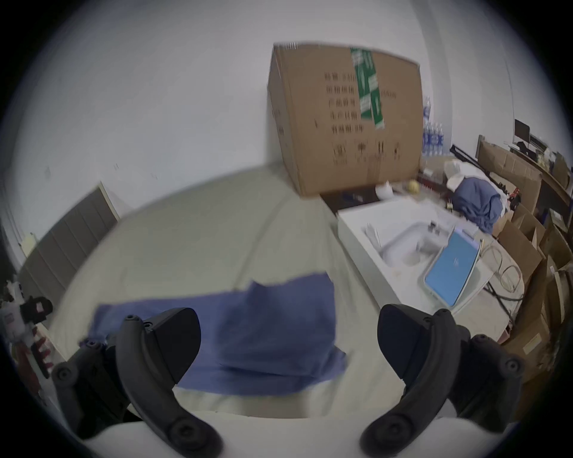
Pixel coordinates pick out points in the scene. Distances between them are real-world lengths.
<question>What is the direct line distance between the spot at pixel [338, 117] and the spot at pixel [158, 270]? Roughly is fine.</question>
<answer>approximately 27 inches</answer>
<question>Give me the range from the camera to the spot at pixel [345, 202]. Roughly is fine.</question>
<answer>approximately 20 inches</answer>
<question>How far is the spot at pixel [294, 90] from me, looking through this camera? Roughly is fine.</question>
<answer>approximately 14 inches</answer>
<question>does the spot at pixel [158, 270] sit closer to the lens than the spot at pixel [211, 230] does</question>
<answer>yes</answer>
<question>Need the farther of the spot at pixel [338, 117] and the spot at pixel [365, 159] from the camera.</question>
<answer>the spot at pixel [365, 159]</answer>
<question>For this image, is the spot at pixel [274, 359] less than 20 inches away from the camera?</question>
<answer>yes</answer>
